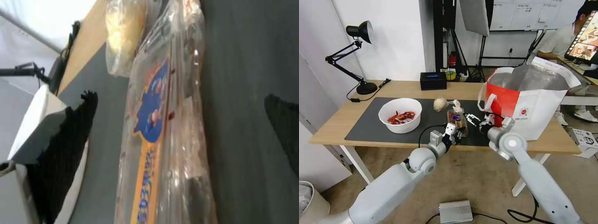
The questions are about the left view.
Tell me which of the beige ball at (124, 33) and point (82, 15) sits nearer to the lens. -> the beige ball at (124, 33)
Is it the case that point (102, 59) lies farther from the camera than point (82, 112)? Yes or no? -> yes
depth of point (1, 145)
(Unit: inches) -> 42.3 inches
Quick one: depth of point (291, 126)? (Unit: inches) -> 3.7 inches
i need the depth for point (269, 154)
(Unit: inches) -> 5.5 inches
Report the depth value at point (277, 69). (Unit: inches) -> 6.0 inches
